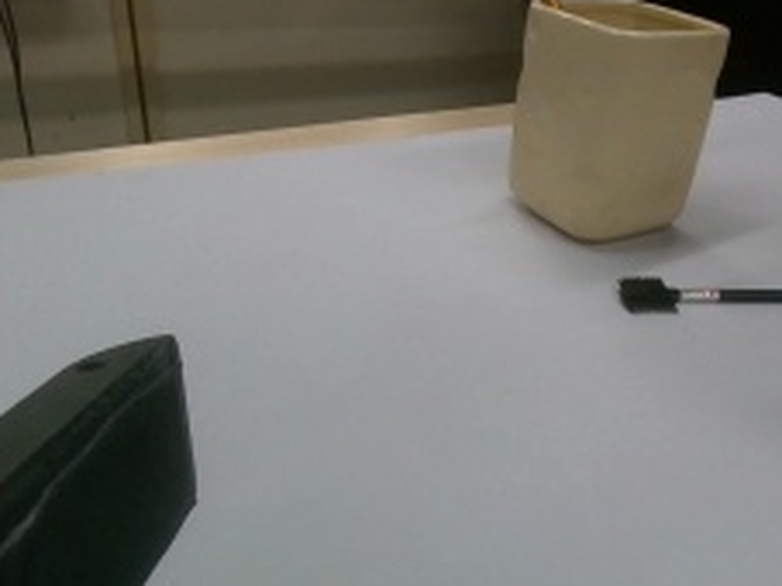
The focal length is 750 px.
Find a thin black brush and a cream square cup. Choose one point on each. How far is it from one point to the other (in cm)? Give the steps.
Thin black brush: pixel (766, 298), depth ~ 36.4 cm
Cream square cup: pixel (611, 118), depth ~ 35.9 cm
Gap across the image ~ 11.5 cm
Depth gap = 36.4 - 35.9 = 0.5 cm
Total distance = sqrt(gap across the image**2 + depth gap**2) = sqrt(11.5**2 + 0.5**2) = 11.5 cm
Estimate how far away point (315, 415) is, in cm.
26.4
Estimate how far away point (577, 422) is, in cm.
27.4
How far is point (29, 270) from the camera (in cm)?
32.5
